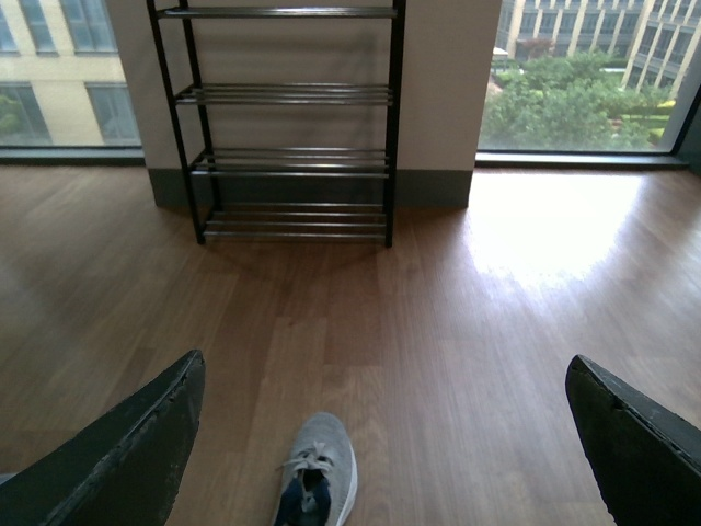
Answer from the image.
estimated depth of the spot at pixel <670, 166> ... 60.8 inches
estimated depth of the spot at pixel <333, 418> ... 25.3 inches
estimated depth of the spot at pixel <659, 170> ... 61.4 inches
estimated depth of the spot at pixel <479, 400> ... 27.7 inches
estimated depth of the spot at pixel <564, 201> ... 52.9 inches
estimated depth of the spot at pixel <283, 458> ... 24.4 inches
